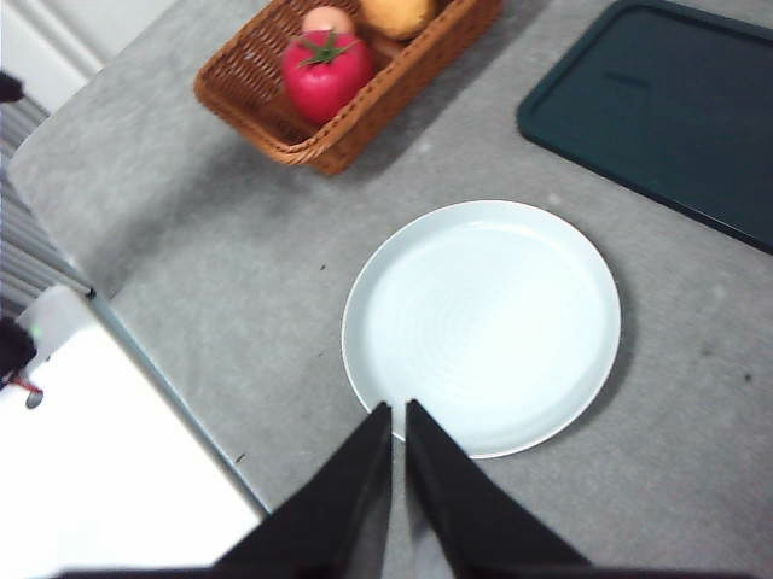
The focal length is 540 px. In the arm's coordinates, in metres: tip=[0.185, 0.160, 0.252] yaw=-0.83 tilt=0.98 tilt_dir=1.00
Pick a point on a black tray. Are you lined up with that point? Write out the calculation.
Black tray: pixel (658, 99)
Spot straight below the gripper: (536, 545)
Offset right in the picture ≈ 0.129 m
Offset up in the picture ≈ 0.295 m
Picture right, in the arm's axes = (cos(yaw), sin(yaw)) = (cos(-0.83), sin(-0.83)) = (0.675, -0.738)
Picture up, in the arm's axes = (-sin(yaw), cos(yaw)) = (0.738, 0.675)
Move = offset right × picture right + offset up × picture up = 0.129 × (0.675, -0.738) + 0.295 × (0.738, 0.675) = (0.305, 0.104) m
Target = tip + move = (0.185, 0.160) + (0.305, 0.104) = (0.490, 0.264) m
Distance to move = √(0.305² + 0.104²) = 0.322 m
Lined up (within 0.02 m)? 0.322 ≥ 0.02, so no
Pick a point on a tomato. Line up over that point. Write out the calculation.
Tomato: pixel (326, 65)
Spot straight below the gripper: (536, 545)
Offset right in the picture ≈ -0.118 m
Offset up in the picture ≈ 0.366 m
Picture right, in the arm's axes = (cos(yaw), sin(yaw)) = (cos(-0.83), sin(-0.83)) = (0.675, -0.738)
Picture up, in the arm's axes = (-sin(yaw), cos(yaw)) = (0.738, 0.675)
Move = offset right × picture right + offset up × picture up = -0.118 × (0.675, -0.738) + 0.366 × (0.738, 0.675) = (0.190, 0.334) m
Target = tip + move = (0.185, 0.160) + (0.190, 0.334) = (0.375, 0.494) m
Distance to move = √(0.190² + 0.334²) = 0.384 m
Lined up to begin with (within 0.02 m)? 0.384 ≥ 0.02, so no
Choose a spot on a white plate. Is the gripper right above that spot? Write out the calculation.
White plate: pixel (481, 314)
Spot straight below the gripper: (536, 545)
Offset right in the picture ≈ -0.017 m
Offset up in the picture ≈ 0.144 m
Picture right, in the arm's axes = (cos(yaw), sin(yaw)) = (cos(-0.83), sin(-0.83)) = (0.675, -0.738)
Picture up, in the arm's axes = (-sin(yaw), cos(yaw)) = (0.738, 0.675)
Move = offset right × picture right + offset up × picture up = -0.017 × (0.675, -0.738) + 0.144 × (0.738, 0.675) = (0.095, 0.110) m
Target = tip + move = (0.185, 0.160) + (0.095, 0.110) = (0.280, 0.270) m
Distance to move = √(0.095² + 0.110²) = 0.145 m
Lined up (within 0.02 m)? 0.145 ≥ 0.02, so no
